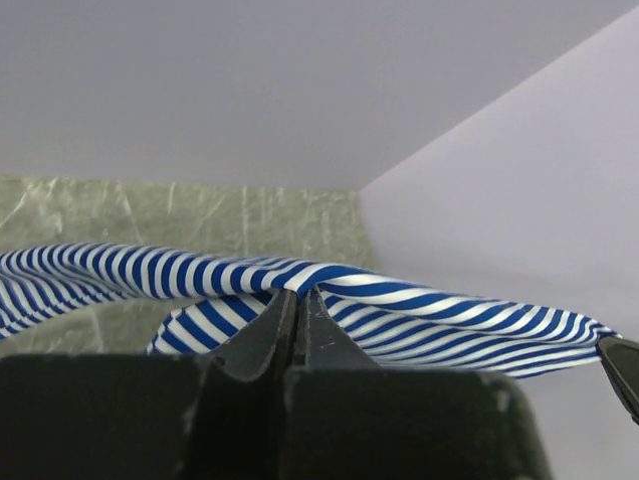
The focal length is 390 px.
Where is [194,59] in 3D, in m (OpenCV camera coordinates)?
(-0.143, -0.206, 0.449)

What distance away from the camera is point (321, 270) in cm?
14.6

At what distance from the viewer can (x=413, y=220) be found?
93.1 cm

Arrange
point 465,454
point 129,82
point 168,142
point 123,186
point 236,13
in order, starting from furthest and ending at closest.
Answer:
1. point 123,186
2. point 168,142
3. point 129,82
4. point 236,13
5. point 465,454

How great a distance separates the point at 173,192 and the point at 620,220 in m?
0.75

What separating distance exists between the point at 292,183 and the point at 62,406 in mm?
850

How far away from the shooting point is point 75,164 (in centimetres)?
56.2

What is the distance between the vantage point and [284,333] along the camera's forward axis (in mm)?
94

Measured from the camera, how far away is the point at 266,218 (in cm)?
80.3

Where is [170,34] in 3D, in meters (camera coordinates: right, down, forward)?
(-0.155, -0.214, 0.407)

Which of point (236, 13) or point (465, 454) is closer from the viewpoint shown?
point (465, 454)

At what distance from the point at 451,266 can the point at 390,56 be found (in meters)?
0.48

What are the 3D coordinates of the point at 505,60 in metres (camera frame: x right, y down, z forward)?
(0.311, -0.298, 0.653)

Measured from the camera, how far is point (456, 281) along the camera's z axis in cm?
85.5

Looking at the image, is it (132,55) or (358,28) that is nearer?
(132,55)

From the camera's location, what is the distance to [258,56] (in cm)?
47.5

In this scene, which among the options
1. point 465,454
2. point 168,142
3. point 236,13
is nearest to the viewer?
point 465,454

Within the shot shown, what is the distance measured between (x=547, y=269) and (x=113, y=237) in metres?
0.75

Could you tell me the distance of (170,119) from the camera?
535 mm

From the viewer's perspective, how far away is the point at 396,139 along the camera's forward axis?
2.668ft

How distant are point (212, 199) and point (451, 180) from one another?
0.51 metres

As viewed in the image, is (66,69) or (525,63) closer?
(66,69)

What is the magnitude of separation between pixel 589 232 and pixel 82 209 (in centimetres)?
82.4
